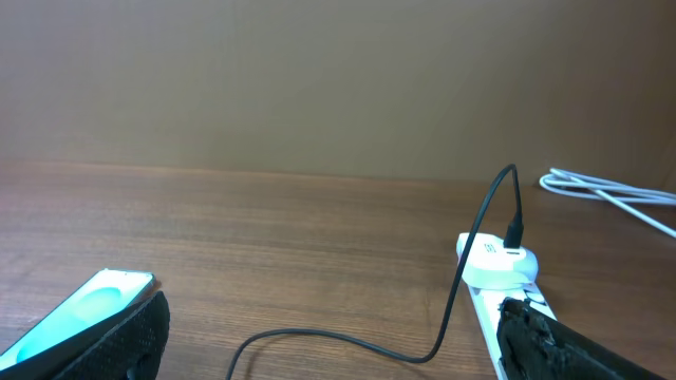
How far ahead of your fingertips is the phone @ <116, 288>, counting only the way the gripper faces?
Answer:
Estimated 203 mm.
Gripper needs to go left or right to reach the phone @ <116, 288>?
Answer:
For the phone @ <116, 288>, it's left.
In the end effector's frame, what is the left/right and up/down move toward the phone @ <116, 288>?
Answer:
You'd move 226 mm left and 168 mm down.
